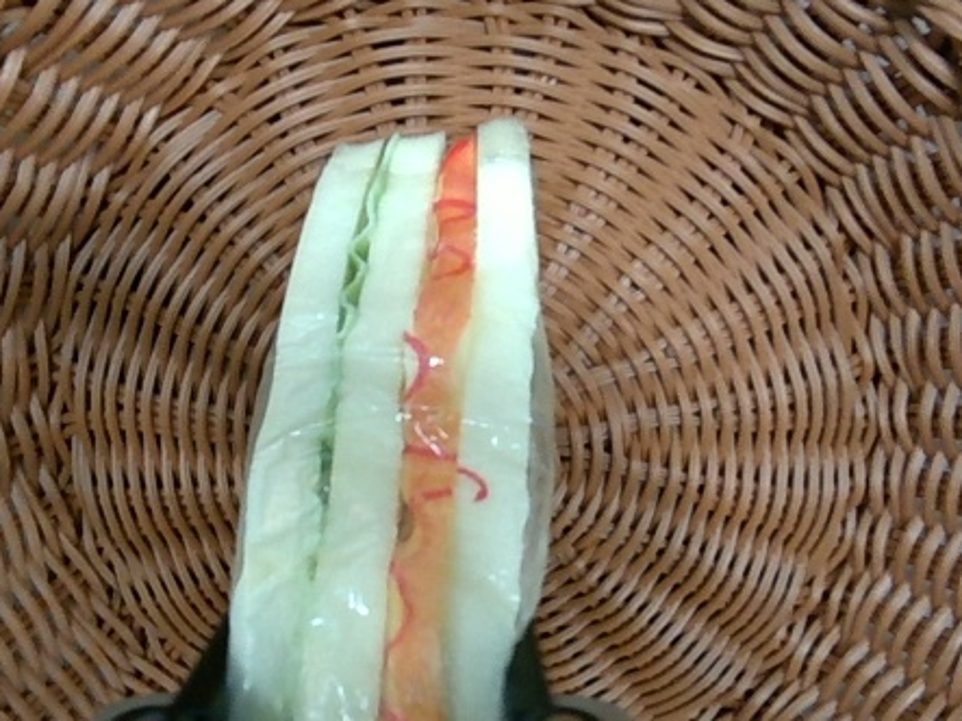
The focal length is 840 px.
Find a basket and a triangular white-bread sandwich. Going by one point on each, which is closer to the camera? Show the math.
Basket: at (837, 253), depth ≈ 21.4 cm
Triangular white-bread sandwich: at (398, 483), depth ≈ 14.0 cm
Compare the depths: 14.0 < 21.4
Closer: triangular white-bread sandwich
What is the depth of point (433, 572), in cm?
13.5
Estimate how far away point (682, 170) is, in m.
0.21
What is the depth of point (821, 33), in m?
0.18
